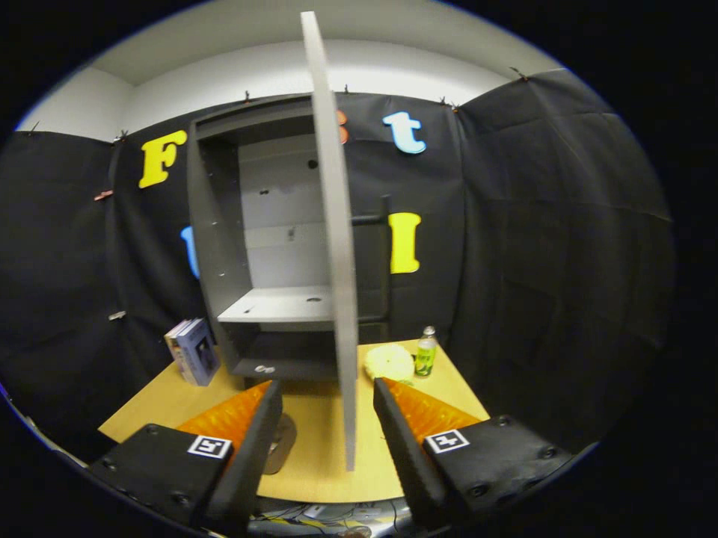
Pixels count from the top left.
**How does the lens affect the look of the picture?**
Wide fisheye view with dark corners

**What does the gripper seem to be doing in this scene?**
It seems to be opening or closing the door of a small cabinet.

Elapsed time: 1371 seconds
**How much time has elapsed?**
1371 seconds

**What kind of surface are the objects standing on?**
They are standing on a light wood-coloured tabletop.

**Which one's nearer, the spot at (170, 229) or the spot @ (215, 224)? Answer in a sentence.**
Of the spot at (170, 229) and the spot @ (215, 224), the lower depth value goes to the spot @ (215, 224).

